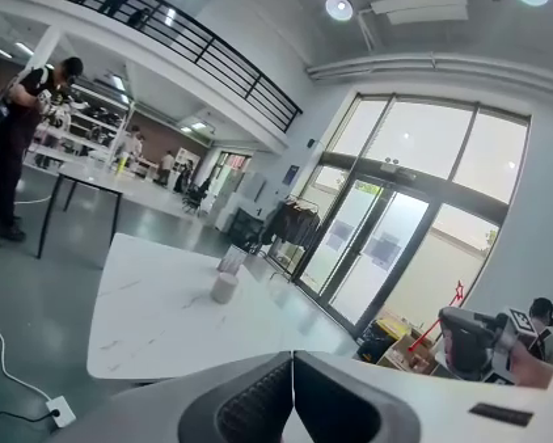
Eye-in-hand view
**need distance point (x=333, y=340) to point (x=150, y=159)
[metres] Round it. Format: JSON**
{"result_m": 7.4}

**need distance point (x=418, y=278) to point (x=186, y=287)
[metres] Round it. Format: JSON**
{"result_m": 2.9}

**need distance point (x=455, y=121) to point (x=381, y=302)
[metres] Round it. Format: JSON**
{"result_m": 3.4}

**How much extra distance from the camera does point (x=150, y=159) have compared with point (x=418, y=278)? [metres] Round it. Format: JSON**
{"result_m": 3.9}

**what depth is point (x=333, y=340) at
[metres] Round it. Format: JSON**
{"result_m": 2.3}

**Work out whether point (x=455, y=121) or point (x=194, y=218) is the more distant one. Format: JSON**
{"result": "point (x=194, y=218)"}

